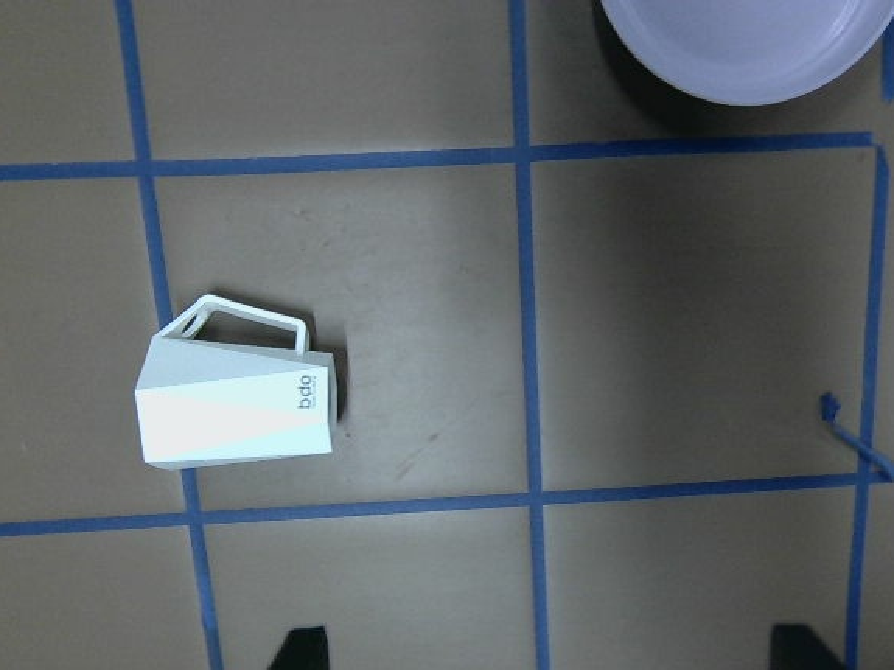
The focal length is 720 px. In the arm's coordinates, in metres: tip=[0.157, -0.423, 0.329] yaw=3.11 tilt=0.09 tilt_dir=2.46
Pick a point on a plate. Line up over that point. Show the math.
Plate: pixel (743, 53)
Going straight down, the gripper lands at: (481, 376)
Gap right in the image ≈ 0.172 m
Gap up in the image ≈ 0.206 m
Image right, in the arm's axes = (cos(yaw), sin(yaw)) = (cos(3.11), sin(3.11)) = (-1.000, 0.032)
Image up, in the arm's axes = (-sin(yaw), cos(yaw)) = (-0.032, -1.000)
Move = gap right × image right + gap up × image up = 0.172 × (-1.000, 0.032) + 0.206 × (-0.032, -1.000) = (-0.179, -0.200) m
Goal = tip + move = (0.157, -0.423) + (-0.179, -0.200) = (-0.022, -0.623) m
Distance to move = √((-0.179)² + (-0.200)²) = 0.268 m
Lined up already (within 0.02 m)? 0.268 ≥ 0.02, so no
